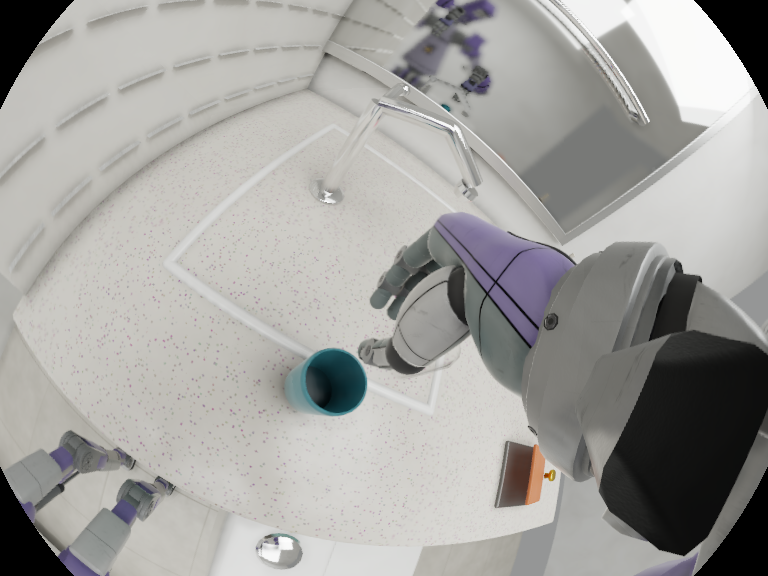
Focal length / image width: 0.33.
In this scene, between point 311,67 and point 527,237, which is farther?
point 527,237

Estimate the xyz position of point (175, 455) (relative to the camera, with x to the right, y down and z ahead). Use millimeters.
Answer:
(-213, 171, 157)

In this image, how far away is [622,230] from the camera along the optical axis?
1.981ft

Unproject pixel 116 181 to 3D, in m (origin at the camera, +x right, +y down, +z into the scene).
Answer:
(-0.389, -0.155, 0.198)

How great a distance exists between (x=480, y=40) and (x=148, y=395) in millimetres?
863

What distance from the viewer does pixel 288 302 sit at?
1.011ft

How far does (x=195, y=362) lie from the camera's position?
21.5 cm

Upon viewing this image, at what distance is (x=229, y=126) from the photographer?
1.219ft

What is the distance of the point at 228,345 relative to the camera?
0.245 meters

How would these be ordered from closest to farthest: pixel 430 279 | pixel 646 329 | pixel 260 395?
pixel 646 329 → pixel 430 279 → pixel 260 395

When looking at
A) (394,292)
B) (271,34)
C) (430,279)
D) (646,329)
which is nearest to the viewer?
(646,329)

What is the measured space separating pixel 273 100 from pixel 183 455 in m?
0.720

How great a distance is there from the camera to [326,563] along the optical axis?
226mm

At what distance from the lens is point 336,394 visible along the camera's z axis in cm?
26.9

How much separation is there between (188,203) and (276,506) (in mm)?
403

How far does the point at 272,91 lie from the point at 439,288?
25.93 inches

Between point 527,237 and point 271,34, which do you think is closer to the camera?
point 271,34

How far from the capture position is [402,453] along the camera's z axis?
293 millimetres

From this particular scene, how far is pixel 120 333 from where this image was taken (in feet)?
0.559

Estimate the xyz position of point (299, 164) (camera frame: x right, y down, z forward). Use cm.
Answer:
(-15.9, -23.3, 42.5)

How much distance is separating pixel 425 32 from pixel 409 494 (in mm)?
904

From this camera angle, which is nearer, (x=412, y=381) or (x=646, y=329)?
(x=646, y=329)

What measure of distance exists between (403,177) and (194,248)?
1.628 ft
